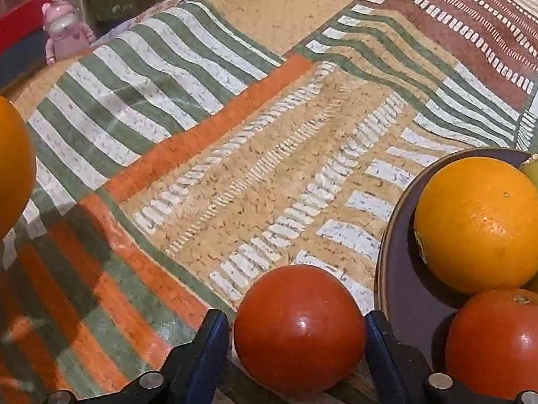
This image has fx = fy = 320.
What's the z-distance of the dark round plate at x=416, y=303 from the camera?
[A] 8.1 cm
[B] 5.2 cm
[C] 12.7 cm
C
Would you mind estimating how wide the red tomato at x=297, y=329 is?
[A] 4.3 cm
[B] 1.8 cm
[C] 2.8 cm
A
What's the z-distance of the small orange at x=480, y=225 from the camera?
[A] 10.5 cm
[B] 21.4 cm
A
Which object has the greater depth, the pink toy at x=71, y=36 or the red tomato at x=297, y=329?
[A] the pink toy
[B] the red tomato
A
